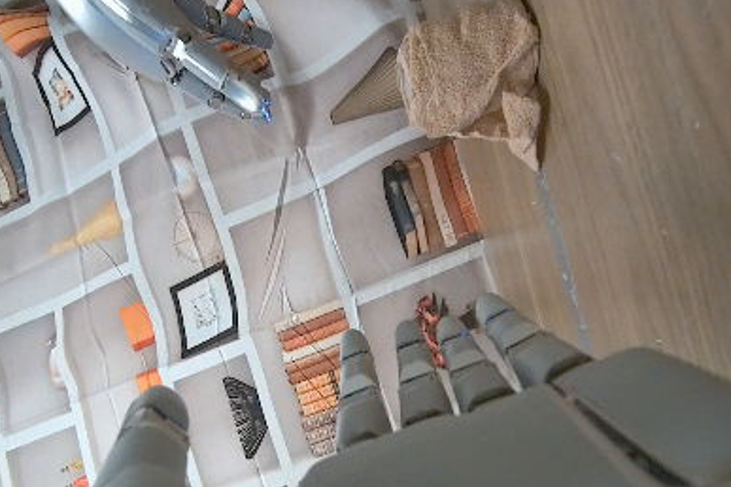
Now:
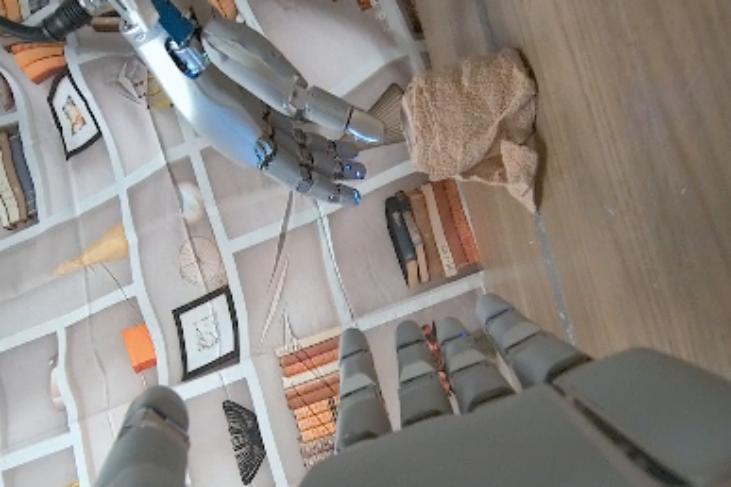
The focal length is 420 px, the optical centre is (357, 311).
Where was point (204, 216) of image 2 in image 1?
[199, 190]
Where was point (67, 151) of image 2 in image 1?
[55, 127]
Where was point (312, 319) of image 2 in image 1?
[311, 294]
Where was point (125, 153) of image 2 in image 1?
[116, 128]
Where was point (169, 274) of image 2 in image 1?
[165, 251]
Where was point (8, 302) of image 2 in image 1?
[3, 284]
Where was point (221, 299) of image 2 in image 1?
[219, 275]
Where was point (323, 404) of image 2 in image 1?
[325, 378]
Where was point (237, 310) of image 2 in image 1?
[234, 286]
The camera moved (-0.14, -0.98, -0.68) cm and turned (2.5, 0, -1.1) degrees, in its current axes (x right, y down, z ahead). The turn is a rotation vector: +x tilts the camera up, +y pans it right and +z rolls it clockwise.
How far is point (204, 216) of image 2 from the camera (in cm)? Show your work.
Match in image 1: (199, 190)
Lens distortion: small, but non-square pixels can throw off triangulation
Depth by eye ≈ 63.5 cm
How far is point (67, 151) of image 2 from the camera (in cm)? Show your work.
Match in image 1: (55, 127)
Lens distortion: small, but non-square pixels can throw off triangulation
Depth by eye ≈ 71.0 cm
